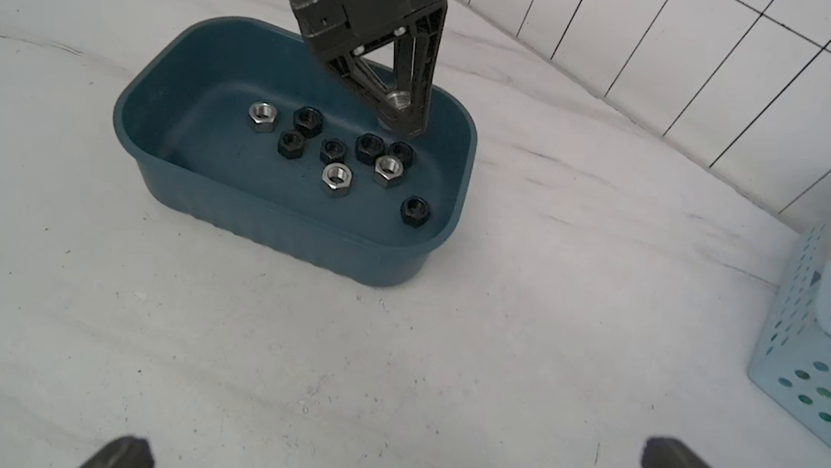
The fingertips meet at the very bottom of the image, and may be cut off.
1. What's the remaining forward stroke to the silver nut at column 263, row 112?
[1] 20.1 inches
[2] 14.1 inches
[2] 14.1 inches
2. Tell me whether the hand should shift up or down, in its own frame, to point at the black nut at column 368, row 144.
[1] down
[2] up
[1] down
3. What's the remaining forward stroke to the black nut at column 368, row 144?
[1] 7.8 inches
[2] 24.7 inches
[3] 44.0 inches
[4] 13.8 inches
[4] 13.8 inches
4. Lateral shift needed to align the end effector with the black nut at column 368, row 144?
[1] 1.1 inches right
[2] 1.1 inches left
[2] 1.1 inches left
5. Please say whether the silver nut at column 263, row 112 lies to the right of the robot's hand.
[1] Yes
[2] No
[2] No
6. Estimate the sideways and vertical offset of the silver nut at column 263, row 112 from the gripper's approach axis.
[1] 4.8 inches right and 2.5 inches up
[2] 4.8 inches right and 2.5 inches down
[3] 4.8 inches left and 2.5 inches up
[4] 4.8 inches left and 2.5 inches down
[4] 4.8 inches left and 2.5 inches down
